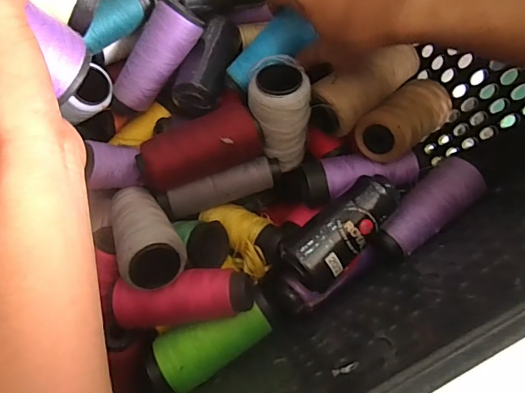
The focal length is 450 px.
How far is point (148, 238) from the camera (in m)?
0.36
